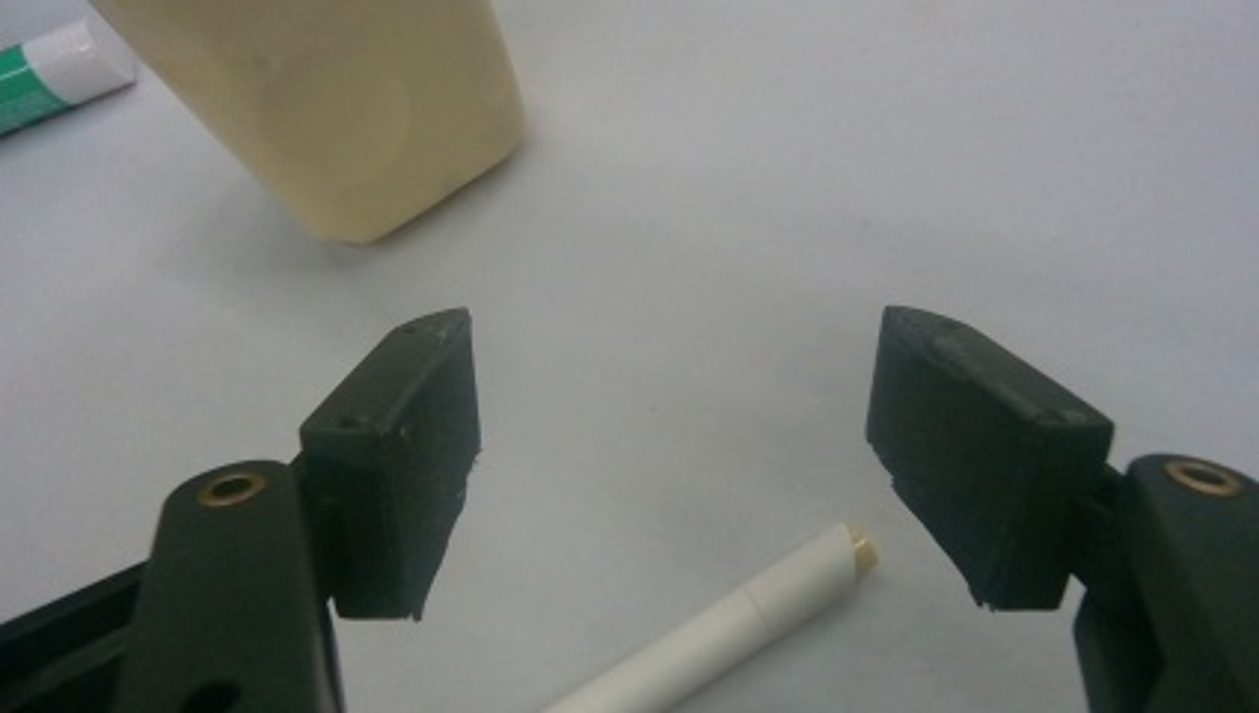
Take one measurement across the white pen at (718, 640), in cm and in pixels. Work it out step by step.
Physical span ~ 1.3 cm
Edges: (701, 613), (734, 665)
Apparent span = sqrt((734 - 701)**2 + (665 - 613)**2) = 62 px
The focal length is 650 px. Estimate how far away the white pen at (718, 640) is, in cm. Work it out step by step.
Distance = focal length * physical span / apparent span = 650 * 1.3 / 62 = 13.6 cm
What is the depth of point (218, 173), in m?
0.24
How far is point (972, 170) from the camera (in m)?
0.19
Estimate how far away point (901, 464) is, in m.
0.09
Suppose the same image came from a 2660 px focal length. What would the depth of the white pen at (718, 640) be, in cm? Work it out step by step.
Distance = focal length * physical span / apparent span = 2660 * 1.3 / 62 = 55.8 cm
